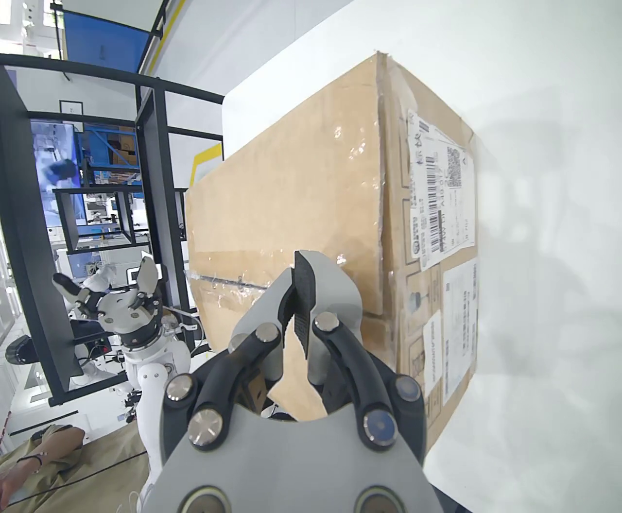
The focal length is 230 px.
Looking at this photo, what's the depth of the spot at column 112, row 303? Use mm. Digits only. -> 347
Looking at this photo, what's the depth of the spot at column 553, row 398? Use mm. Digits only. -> 194
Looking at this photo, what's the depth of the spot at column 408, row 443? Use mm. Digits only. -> 57
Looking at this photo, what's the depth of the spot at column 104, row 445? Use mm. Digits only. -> 586
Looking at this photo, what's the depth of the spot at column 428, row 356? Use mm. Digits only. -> 141
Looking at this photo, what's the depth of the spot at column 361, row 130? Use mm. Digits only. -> 112
